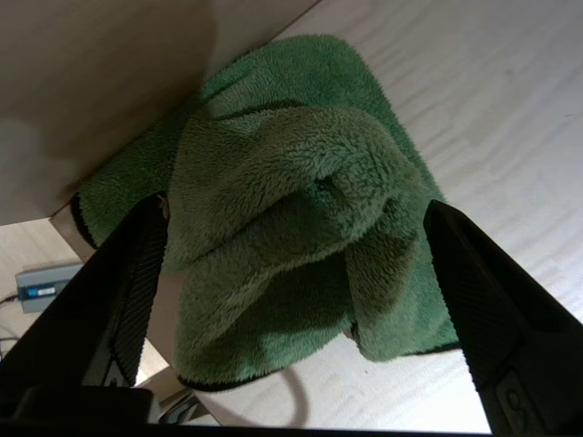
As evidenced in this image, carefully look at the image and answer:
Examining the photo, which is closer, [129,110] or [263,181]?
[263,181]

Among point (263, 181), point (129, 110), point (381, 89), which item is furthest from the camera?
point (381, 89)

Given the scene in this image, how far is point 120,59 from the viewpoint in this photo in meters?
0.118

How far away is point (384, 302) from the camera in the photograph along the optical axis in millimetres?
137

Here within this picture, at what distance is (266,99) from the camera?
0.177 meters

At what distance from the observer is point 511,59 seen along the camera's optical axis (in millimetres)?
206

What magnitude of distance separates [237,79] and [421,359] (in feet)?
0.567

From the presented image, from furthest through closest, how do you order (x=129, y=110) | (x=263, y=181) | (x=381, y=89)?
(x=381, y=89) → (x=129, y=110) → (x=263, y=181)

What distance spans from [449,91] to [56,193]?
19.6cm

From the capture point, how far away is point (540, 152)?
0.212 meters

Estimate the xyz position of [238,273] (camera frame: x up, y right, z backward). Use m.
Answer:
(-0.017, -0.017, -0.124)

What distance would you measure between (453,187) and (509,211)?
3.3cm

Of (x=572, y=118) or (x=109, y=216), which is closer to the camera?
(x=109, y=216)

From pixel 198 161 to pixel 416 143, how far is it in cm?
11.3

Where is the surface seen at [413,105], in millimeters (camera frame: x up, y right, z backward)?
(56, 60, -203)

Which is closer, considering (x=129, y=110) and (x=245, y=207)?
(x=245, y=207)

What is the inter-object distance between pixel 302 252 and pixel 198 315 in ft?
0.149

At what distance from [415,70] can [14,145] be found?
17.7 centimetres

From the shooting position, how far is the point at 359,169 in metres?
0.122

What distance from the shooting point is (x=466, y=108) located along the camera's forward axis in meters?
0.206

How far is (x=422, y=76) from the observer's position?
0.662 feet

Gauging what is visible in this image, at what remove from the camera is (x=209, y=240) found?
5.02 inches

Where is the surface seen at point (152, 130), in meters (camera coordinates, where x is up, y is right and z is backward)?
(0.041, -0.066, -0.181)
